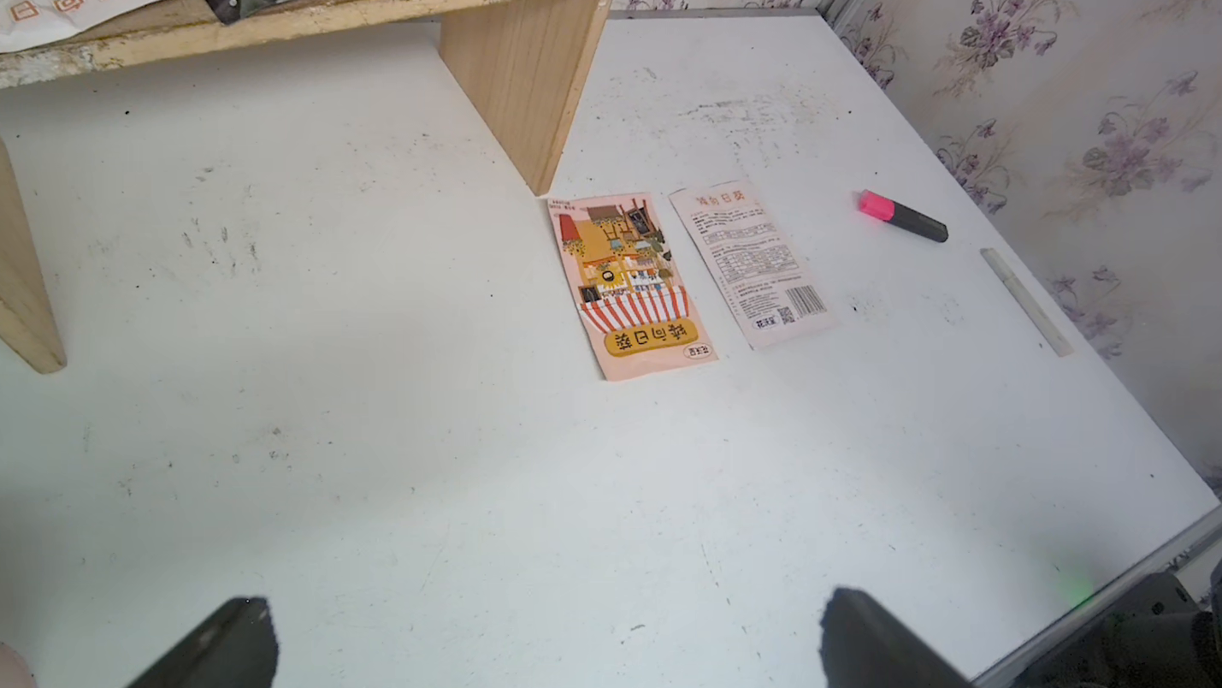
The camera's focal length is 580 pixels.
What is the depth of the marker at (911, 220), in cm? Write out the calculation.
Real span ≈ 10.6 cm
Edge pixels: (860, 199), (947, 235)
Span in the image = √((947 − 860)² + (235 − 199)²) = 94 px
Distance from the camera = focal length × real span / span in the image = 580 × 10.6 / 94 = 65.4 cm
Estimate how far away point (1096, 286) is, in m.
0.689
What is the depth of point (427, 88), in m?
0.576
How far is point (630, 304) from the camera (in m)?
0.504
